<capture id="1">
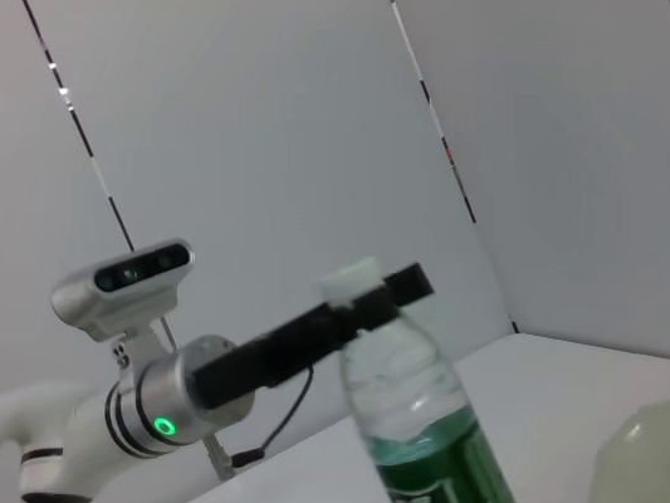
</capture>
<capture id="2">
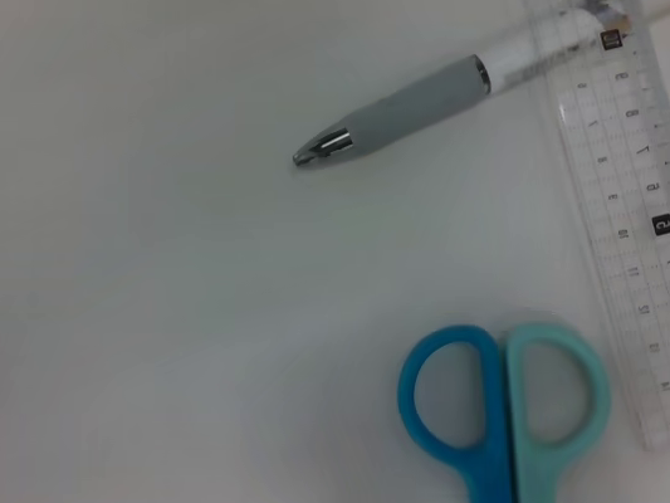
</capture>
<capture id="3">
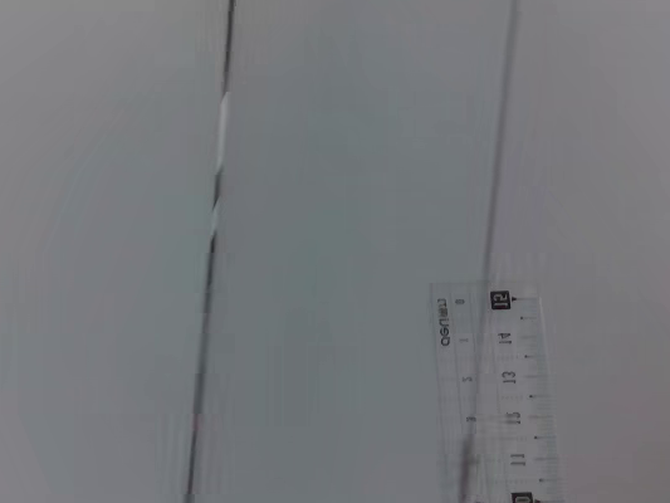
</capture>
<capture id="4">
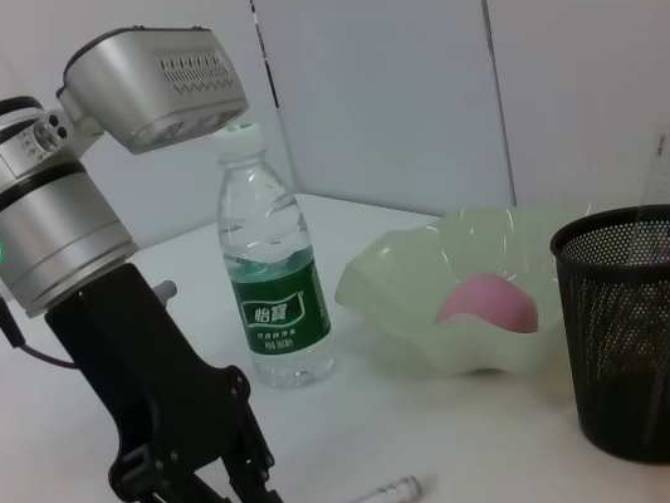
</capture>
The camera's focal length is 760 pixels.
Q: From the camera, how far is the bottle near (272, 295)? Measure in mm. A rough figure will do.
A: 492 mm
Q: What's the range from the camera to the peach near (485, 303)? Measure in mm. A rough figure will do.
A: 470 mm
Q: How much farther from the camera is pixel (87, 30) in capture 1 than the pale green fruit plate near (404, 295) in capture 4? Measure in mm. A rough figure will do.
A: 237 mm
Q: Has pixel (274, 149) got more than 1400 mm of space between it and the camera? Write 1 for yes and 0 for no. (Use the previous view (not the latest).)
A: 0
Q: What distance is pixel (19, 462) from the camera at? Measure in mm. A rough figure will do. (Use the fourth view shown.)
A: 504 mm
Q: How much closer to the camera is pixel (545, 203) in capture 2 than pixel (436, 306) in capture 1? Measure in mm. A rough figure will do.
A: 753 mm
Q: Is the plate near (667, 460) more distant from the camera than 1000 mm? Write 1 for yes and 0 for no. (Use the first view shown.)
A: 0
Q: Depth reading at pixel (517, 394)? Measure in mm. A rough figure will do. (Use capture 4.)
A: 452 mm
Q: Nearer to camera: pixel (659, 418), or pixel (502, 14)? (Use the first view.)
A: pixel (659, 418)
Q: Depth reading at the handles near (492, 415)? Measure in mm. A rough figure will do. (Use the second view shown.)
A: 194 mm
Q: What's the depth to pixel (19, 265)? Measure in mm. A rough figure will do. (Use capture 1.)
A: 806 mm
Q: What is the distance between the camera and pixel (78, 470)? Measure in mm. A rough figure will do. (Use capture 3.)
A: 769 mm
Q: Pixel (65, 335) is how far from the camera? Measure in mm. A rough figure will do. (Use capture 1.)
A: 825 mm
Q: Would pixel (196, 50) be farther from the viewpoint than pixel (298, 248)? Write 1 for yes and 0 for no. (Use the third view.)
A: 1
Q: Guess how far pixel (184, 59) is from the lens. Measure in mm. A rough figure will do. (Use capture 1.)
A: 842 mm
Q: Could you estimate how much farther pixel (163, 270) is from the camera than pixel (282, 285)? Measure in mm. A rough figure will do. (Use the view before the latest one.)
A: 124 mm
